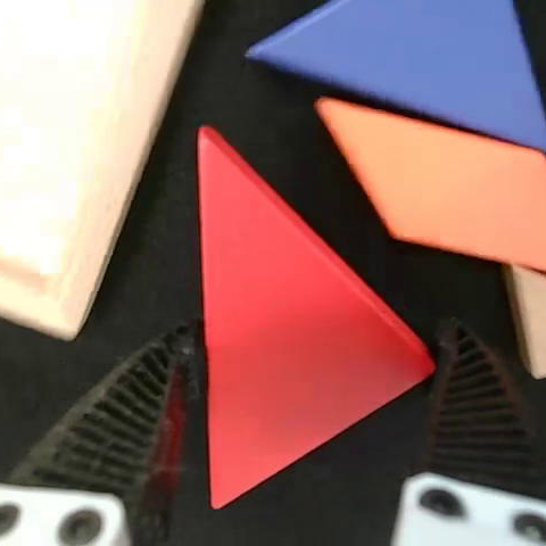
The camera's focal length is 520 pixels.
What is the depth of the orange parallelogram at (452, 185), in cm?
11.7
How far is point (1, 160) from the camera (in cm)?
11.9
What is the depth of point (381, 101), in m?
0.11
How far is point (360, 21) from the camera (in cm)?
10.1
